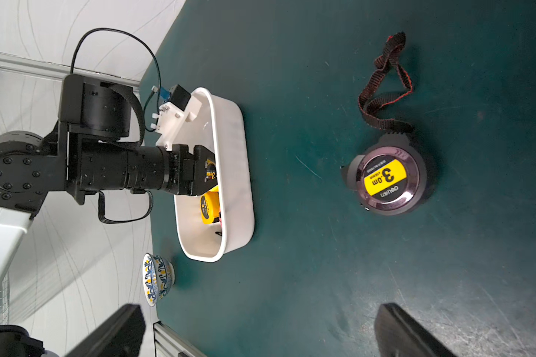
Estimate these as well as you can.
**What is the fingertip distance to the black tape measure at (388,176)?
A) 2.1 inches B) 6.3 inches C) 3.0 inches D) 4.3 inches**
B)

